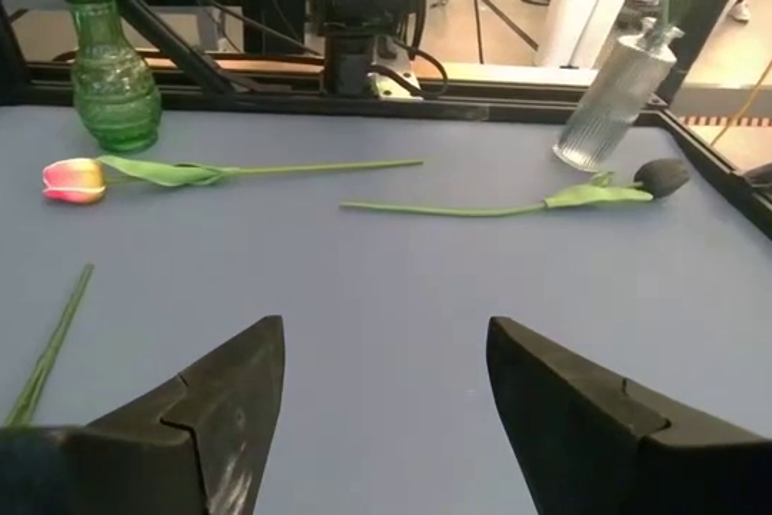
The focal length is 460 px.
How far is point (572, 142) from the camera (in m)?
0.456
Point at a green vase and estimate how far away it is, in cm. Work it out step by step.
Location: (116, 99)
Edge pixels: (72, 80), (150, 72)
Span in the image = √((150 − 72)² + (80 − 72)²) = 78 px
True span ≈ 6.4 cm
Distance from the camera = focal length × true span / span in the image = 460 × 6.4 / 78 = 37.7 cm
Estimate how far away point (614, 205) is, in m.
0.424
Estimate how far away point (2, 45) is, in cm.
45.2
